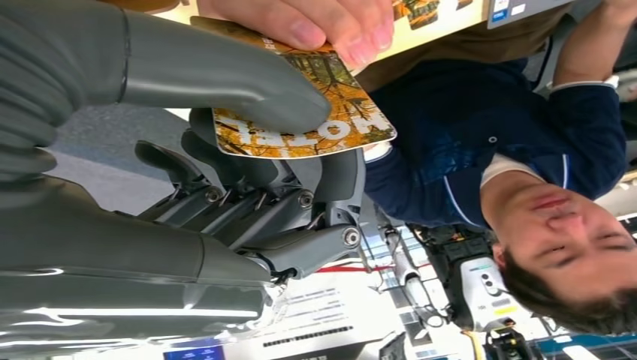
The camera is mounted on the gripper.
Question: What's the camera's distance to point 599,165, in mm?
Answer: 544 millimeters.

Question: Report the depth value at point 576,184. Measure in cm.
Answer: 55.9 centimeters.

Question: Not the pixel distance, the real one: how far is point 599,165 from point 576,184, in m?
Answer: 0.045 meters.

